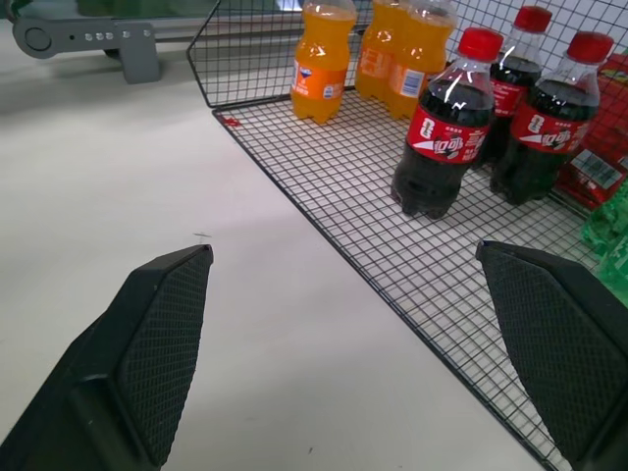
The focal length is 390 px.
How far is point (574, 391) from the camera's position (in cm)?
6.6

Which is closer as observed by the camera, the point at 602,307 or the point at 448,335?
the point at 602,307

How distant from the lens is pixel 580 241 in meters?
0.37

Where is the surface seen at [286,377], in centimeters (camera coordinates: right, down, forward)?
(-1.5, 8.7, 23.2)

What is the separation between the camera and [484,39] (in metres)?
0.27

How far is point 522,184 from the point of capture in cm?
37.9

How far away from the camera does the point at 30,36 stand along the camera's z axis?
1.294 feet

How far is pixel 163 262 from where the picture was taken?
0.08 m

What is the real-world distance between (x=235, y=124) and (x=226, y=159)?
7.0 centimetres

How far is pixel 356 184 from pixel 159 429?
0.34m

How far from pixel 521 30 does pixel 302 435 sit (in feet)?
1.28

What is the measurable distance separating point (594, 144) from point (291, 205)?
0.34m

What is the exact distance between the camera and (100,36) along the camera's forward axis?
424 mm

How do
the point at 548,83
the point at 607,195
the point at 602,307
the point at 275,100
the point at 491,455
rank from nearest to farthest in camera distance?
the point at 602,307, the point at 491,455, the point at 548,83, the point at 607,195, the point at 275,100

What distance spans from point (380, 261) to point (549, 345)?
0.24m

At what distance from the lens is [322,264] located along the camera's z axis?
0.999ft

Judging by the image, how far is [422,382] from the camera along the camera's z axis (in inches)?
9.56

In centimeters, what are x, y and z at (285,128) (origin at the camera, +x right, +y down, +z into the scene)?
(-3.0, -12.2, 45.0)

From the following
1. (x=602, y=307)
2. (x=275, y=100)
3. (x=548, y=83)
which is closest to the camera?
(x=602, y=307)

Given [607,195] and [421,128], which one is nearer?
[421,128]

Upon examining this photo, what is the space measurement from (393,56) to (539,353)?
0.47 meters

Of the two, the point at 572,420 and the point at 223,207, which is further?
the point at 223,207

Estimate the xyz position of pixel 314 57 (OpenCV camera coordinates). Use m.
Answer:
(0.004, -0.188, 0.411)
